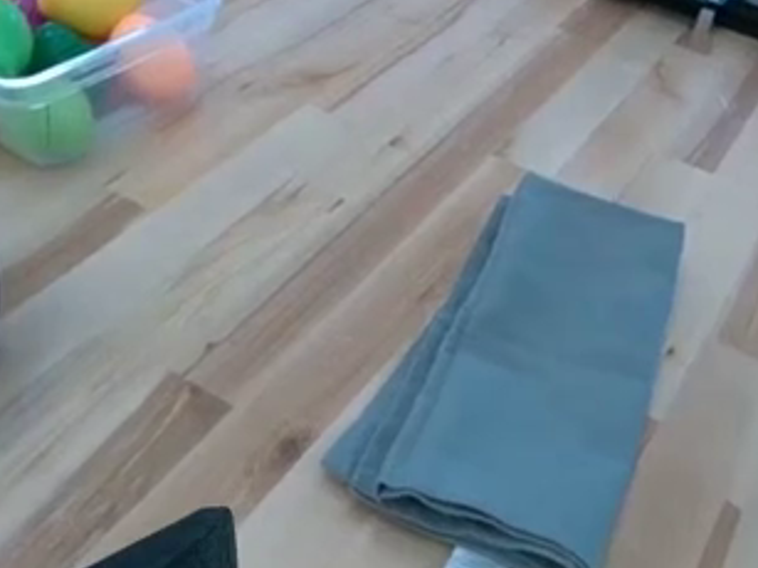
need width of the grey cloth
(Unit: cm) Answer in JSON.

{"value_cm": 11.8}

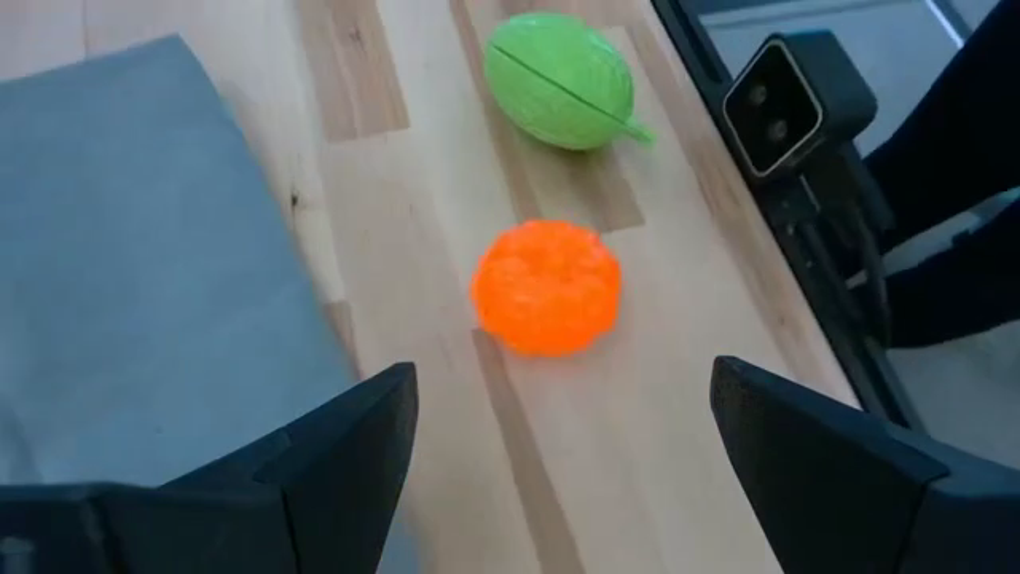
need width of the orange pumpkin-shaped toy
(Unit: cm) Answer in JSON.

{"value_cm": 5.1}

